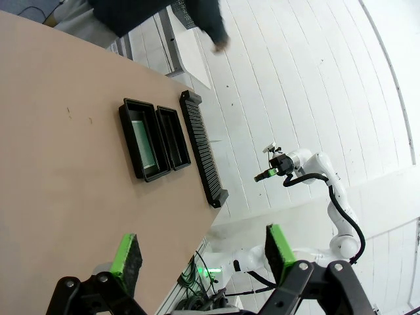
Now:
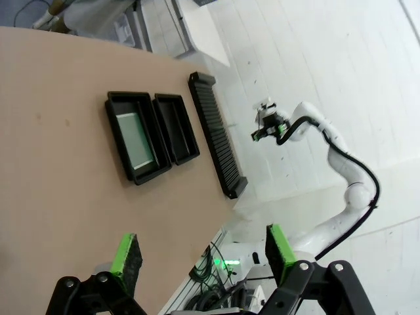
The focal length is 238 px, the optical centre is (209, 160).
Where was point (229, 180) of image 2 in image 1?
[213, 191]
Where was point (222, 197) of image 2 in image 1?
[207, 206]
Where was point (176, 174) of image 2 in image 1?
[172, 179]
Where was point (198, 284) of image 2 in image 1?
[184, 289]
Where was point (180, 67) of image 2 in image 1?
[173, 84]
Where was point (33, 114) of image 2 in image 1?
[64, 107]
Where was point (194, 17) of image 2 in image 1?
[183, 39]
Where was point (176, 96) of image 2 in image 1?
[172, 110]
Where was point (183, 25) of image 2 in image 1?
[173, 46]
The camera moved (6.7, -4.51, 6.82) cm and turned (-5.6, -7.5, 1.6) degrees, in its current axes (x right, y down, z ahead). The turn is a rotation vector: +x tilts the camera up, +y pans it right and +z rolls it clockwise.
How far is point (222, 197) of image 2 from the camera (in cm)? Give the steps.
In image 1: (207, 206)
Lens distortion: small
With the camera's turn undone = (207, 206) rotated by (5.6, 7.5, -1.6) degrees = (239, 182)
Disparity in x = 239 - 222 = 17 px
Pixels from centre = 239 - 209 = 30 px
Depth = (focal length · move right - pixels from centre · move ahead) / disparity = (238 · 6.7 - 30 · 6.82) / 17 = (1594.6 - 204.6) / 17 = 1390 / 17 = 81.8 cm
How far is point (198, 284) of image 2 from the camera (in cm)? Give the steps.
In image 1: (184, 289)
Lens distortion: too large to triangulate
Depth ≈ 79.4 cm
